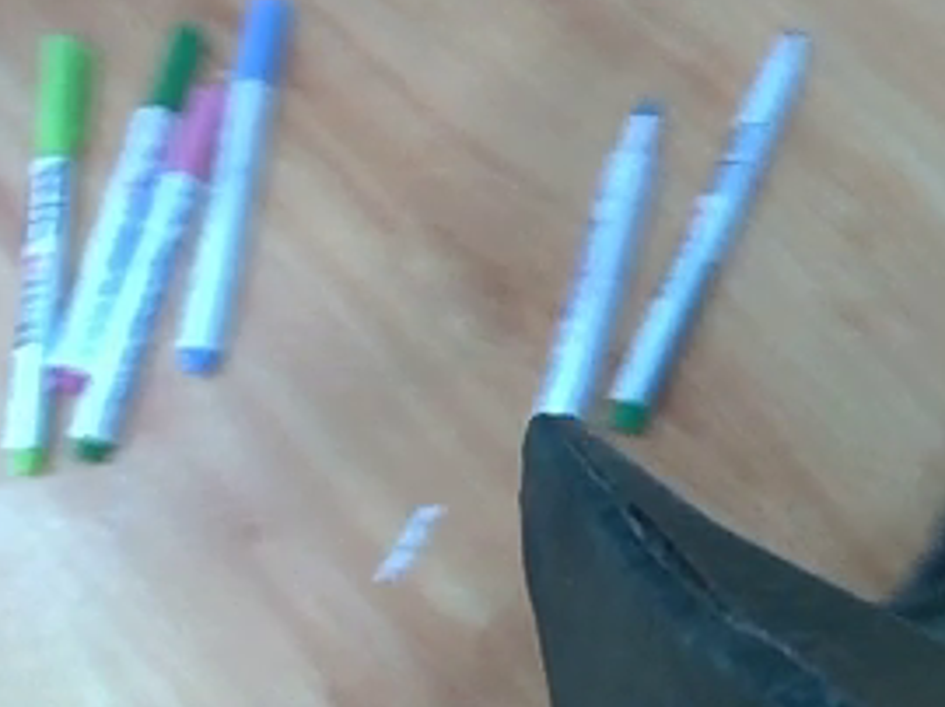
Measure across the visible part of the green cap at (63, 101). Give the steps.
Real size ≈ 4.1 cm
Opposite edges: (59, 157), (69, 35)
Apparent size = √((69 − 59)² + (157 − 35)²) = 122 px
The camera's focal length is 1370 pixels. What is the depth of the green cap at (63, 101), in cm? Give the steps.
Depth = focal length × real size / apparent size = 1370 × 4.1 / 122 = 46.0 cm
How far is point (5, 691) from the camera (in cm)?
40.8
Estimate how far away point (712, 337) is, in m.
0.39
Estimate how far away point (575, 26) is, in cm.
42.3
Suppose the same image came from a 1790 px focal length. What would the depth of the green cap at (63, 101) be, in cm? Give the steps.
Depth = focal length × real size / apparent size = 1790 × 4.1 / 122 = 60.2 cm
